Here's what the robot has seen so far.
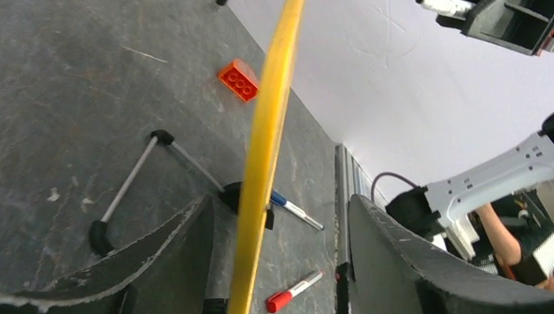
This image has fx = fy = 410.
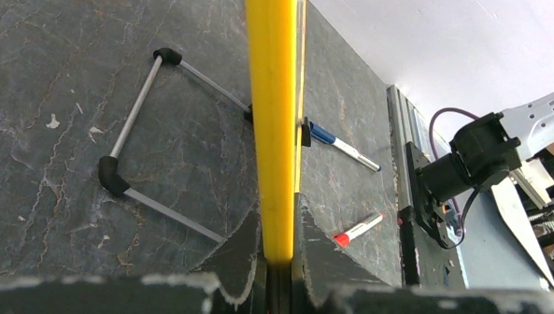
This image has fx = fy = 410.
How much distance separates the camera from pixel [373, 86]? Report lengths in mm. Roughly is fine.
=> 766 millimetres
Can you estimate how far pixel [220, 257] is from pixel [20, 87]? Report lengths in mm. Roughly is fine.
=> 209 millimetres
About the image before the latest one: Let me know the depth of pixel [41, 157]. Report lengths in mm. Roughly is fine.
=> 290 millimetres
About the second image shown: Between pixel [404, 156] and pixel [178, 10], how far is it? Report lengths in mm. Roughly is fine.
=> 417 millimetres
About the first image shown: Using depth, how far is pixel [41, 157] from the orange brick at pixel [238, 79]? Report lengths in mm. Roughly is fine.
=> 349 millimetres
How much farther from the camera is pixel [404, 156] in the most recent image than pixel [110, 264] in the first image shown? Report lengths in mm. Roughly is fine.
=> 568 millimetres
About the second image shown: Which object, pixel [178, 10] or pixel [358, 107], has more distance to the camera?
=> Pixel [358, 107]
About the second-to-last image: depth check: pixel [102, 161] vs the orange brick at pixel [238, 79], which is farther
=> The orange brick at pixel [238, 79]
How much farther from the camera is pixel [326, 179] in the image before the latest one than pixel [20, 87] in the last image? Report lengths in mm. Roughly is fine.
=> 524 millimetres
